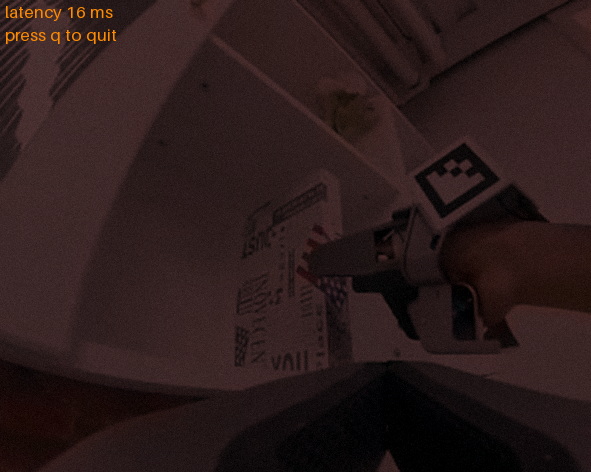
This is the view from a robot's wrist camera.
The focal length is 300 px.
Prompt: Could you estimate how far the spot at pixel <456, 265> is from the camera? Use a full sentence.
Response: The estimated depth of the spot at pixel <456, 265> from the camera is 183 mm.

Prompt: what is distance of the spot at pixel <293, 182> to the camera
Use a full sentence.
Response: The camera is separated from the spot at pixel <293, 182> by 508 mm.

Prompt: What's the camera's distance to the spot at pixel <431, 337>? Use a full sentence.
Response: In this image, the depth of the spot at pixel <431, 337> is roughly 189 mm.

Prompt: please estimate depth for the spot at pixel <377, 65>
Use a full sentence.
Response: The depth at the spot at pixel <377, 65> is 1337 mm.

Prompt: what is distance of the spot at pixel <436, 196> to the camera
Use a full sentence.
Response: The camera sees the spot at pixel <436, 196> at a depth of 196 mm.

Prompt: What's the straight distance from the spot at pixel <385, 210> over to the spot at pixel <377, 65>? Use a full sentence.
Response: From the spot at pixel <385, 210> to the spot at pixel <377, 65> it is 1160 mm.

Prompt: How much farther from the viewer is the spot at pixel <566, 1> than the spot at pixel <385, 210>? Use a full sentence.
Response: The range offset of the spot at pixel <566, 1> beyond the spot at pixel <385, 210> is 334 mm.

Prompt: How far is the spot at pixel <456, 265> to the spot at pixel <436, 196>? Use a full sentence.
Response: Between the spot at pixel <456, 265> and the spot at pixel <436, 196>, the distance is 53 mm.

